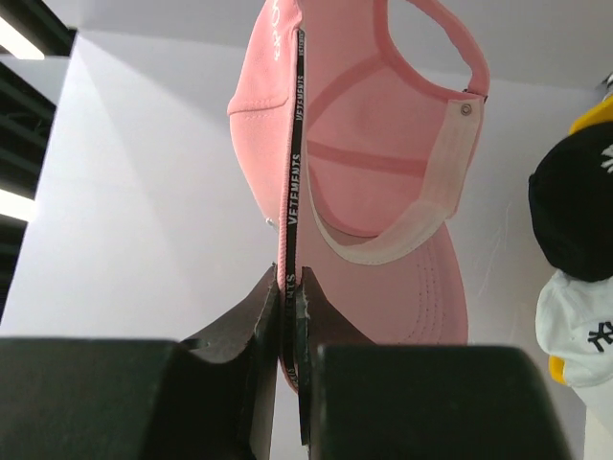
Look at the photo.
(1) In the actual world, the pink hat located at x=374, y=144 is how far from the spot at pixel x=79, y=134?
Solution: 658 mm
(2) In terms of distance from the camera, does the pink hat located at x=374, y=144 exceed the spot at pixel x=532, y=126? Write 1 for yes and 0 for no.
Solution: 0
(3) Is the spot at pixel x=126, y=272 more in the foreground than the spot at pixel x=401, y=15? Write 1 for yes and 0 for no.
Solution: 0
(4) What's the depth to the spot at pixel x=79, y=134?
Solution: 688 mm
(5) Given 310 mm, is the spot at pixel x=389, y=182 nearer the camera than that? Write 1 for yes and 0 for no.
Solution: 1
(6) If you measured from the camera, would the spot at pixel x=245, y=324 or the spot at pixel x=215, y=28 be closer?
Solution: the spot at pixel x=245, y=324
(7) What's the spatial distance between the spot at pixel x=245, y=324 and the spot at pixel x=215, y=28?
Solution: 683 mm
